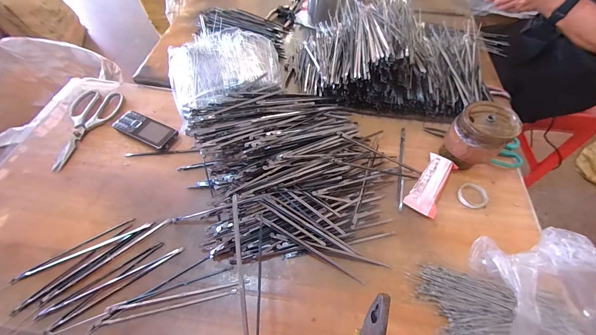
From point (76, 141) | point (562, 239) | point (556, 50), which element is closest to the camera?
point (562, 239)

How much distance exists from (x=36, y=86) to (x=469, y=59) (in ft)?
3.725

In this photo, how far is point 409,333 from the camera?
34.5 cm

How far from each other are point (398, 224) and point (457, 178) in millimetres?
157

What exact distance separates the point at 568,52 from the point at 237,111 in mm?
885

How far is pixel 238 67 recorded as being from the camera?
514mm

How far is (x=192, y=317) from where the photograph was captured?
1.135 feet

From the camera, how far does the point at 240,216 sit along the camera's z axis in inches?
15.00

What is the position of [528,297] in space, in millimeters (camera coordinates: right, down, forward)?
(281, 159, 308)

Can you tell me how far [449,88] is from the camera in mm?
520

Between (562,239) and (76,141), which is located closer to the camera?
(562,239)

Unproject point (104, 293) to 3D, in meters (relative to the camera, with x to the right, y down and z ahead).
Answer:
(-0.271, 0.177, 0.353)

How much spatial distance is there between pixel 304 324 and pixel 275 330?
4.0cm

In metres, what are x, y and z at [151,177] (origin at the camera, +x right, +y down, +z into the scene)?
(-0.261, 0.019, 0.452)

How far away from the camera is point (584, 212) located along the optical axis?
1198 millimetres

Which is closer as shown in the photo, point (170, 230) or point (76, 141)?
point (170, 230)

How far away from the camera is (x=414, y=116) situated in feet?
1.798

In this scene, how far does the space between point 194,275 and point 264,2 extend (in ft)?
2.541

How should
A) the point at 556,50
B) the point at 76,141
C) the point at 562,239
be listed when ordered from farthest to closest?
1. the point at 556,50
2. the point at 76,141
3. the point at 562,239

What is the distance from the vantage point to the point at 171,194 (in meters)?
0.444

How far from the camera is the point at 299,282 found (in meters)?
0.372

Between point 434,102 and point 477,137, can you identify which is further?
point 434,102

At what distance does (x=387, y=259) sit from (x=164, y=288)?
333 millimetres
